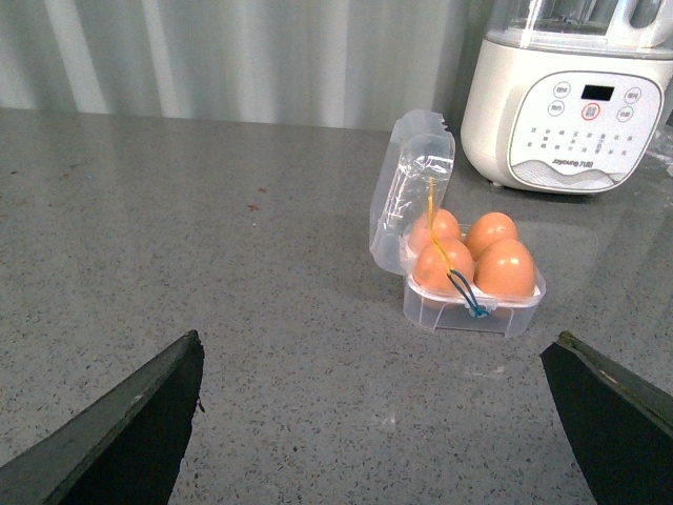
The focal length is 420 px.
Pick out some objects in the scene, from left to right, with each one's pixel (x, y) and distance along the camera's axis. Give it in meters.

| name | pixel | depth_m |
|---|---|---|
| clear plastic egg carton | [420, 154] | 0.251 |
| brown egg | [429, 271] | 0.291 |
| brown egg | [445, 224] | 0.320 |
| brown egg | [491, 227] | 0.324 |
| brown egg | [506, 267] | 0.285 |
| white blender | [566, 96] | 0.443 |

